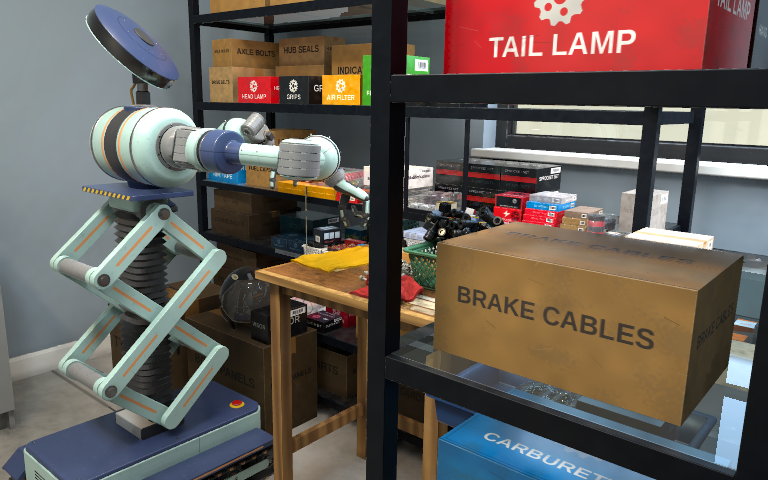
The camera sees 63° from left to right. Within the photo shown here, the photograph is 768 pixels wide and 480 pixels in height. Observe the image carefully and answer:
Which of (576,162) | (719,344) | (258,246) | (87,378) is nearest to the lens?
(719,344)

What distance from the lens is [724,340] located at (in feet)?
2.384

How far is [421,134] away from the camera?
2514mm

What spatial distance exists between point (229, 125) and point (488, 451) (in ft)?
5.008

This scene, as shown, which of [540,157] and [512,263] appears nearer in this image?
[512,263]

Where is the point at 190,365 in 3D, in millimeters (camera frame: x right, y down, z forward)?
(-754, 489, 2453)

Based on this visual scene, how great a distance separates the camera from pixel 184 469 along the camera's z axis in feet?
5.904

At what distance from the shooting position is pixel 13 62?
8.117 ft

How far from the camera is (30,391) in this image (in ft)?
8.386

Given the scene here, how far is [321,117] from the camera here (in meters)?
2.859

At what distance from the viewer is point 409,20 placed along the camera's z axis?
2.357 metres

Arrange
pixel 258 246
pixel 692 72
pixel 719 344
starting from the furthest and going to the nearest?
pixel 258 246, pixel 719 344, pixel 692 72

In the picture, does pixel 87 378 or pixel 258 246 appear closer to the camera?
pixel 87 378

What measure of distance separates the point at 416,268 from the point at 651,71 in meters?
1.044

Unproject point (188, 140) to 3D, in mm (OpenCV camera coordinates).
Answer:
(-488, -248, 1573)

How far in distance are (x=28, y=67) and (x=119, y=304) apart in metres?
1.284

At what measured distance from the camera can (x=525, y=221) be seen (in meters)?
1.776

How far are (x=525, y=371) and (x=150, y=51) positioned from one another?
1.405 metres

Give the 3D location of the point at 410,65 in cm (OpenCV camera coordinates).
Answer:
(8.6, -56.5, 204.1)

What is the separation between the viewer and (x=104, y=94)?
2.766 m

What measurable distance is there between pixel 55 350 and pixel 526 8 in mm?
2729

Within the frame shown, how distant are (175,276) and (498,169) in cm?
191.1

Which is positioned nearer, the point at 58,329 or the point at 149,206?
the point at 149,206
